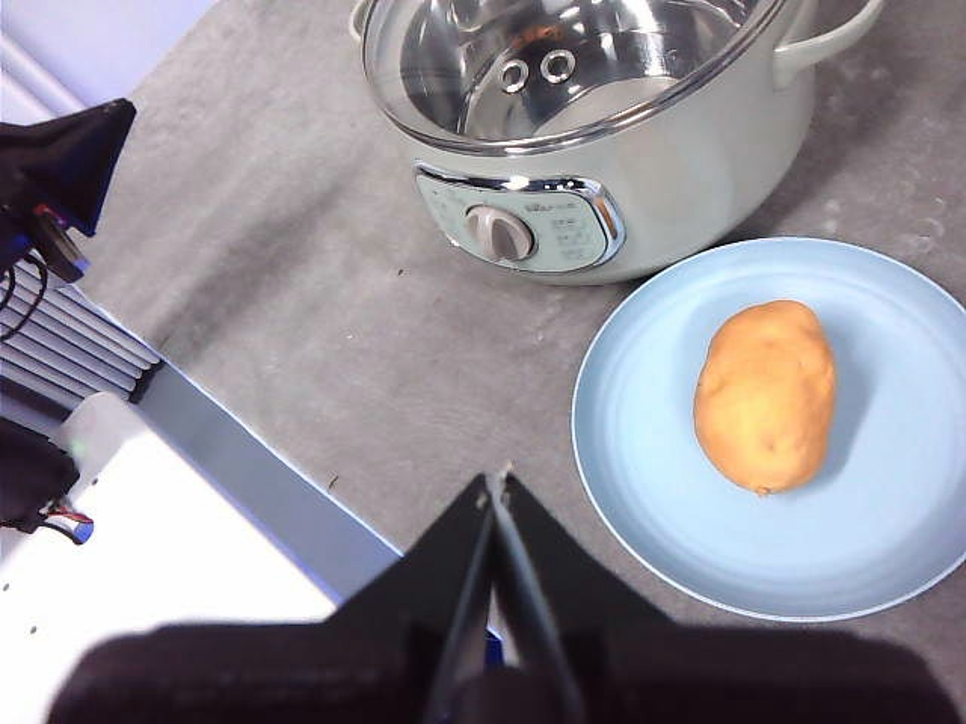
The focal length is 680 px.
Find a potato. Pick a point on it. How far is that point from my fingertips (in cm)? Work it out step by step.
Where the fingertips would meet: pixel (494, 491), depth: about 13.4 cm
Potato: pixel (766, 383), depth: about 30.5 cm
Forward = object depth - fingertip depth = 30.5 - 13.4 = 17.1 cm
Right of the fingertips: about 12.1 cm
Down from the fingertips: about -1.5 cm
Straight-line distance = sqrt(forward^2 + right^2 + down^2) = sqrt(17.1^2 + 12.1^2 + (-1.5)^2) = 21.0 cm
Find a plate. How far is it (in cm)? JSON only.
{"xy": [842, 546], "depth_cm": 31.5}
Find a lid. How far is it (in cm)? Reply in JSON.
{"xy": [474, 76], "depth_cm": 45.8}
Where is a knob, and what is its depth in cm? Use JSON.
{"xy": [501, 234], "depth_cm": 36.3}
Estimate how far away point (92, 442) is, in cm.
53.7
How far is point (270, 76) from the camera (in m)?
0.672
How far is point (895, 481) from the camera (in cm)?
31.9
